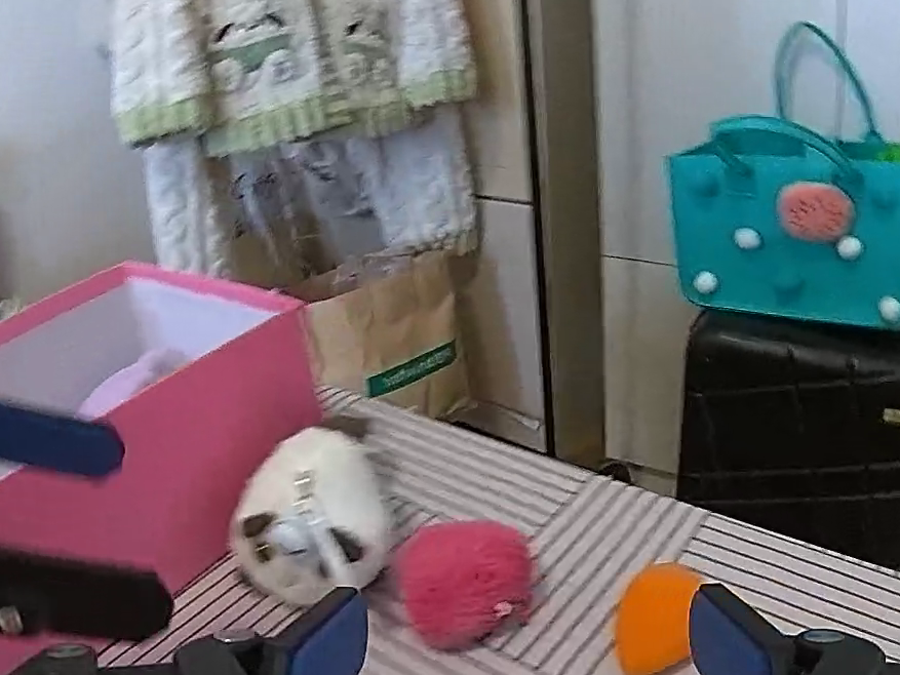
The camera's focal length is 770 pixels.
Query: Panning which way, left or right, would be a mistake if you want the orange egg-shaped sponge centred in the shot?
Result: left
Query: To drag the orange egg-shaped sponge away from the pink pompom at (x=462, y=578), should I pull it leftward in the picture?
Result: no
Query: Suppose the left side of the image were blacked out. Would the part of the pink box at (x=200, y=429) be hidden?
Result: yes
